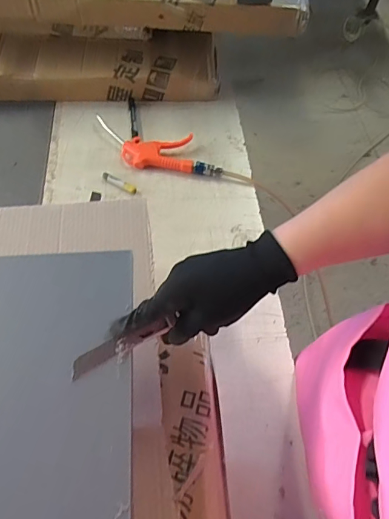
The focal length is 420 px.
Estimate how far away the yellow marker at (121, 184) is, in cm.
77.4
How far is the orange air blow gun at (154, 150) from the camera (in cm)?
81.8
